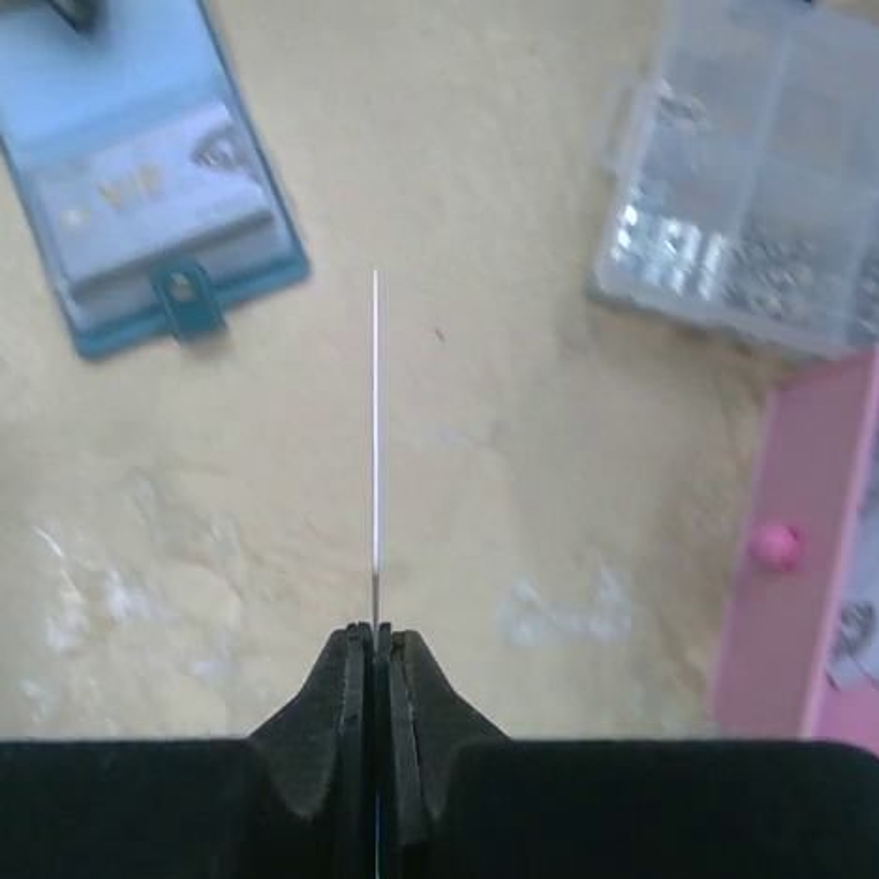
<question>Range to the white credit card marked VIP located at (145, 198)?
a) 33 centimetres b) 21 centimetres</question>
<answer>a</answer>
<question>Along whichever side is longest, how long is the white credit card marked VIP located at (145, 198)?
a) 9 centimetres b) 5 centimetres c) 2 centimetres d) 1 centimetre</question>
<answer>a</answer>
